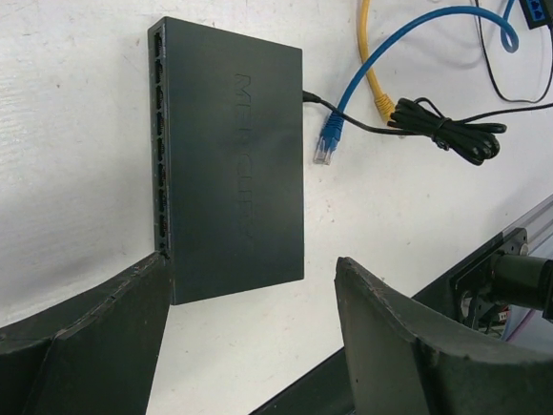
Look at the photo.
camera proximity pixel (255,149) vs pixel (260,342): pixel (255,149)
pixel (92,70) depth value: 0.221 m
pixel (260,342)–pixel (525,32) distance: 0.546 m
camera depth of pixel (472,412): 0.054 m
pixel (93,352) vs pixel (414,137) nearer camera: pixel (93,352)
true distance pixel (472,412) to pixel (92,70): 0.232 m
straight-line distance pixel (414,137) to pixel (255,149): 0.214 m
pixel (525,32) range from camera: 0.561 m
